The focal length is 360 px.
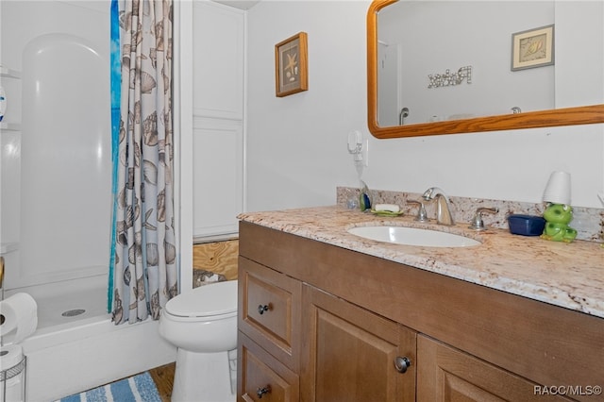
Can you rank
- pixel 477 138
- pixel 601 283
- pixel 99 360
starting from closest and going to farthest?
pixel 601 283, pixel 477 138, pixel 99 360

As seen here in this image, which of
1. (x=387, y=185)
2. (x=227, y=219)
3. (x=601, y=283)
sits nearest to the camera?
(x=601, y=283)

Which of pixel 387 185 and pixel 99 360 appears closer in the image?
pixel 387 185

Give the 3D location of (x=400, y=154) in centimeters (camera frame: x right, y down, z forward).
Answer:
(39, -19, 145)

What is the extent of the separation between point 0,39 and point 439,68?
97.9 inches

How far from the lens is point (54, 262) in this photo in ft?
7.92

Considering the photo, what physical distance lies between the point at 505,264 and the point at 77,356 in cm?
199

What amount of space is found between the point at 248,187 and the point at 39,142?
1373 millimetres

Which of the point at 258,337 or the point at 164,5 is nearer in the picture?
the point at 258,337

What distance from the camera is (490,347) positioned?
618mm

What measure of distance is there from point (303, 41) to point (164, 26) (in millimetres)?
773

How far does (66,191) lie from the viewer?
2.45 metres

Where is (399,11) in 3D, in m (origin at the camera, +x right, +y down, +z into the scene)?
(0.38, -0.74, 1.42)

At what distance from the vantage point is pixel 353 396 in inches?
35.1

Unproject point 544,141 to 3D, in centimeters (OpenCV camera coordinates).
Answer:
(69, -17, 104)

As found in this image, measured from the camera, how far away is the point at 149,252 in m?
1.98

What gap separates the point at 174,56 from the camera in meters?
2.06

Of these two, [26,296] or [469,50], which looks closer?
[469,50]

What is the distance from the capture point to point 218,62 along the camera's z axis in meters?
2.35

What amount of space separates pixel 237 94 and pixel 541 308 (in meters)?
2.21

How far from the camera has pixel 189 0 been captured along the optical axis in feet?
6.70

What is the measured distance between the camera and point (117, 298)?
190cm

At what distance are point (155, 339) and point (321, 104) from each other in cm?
158
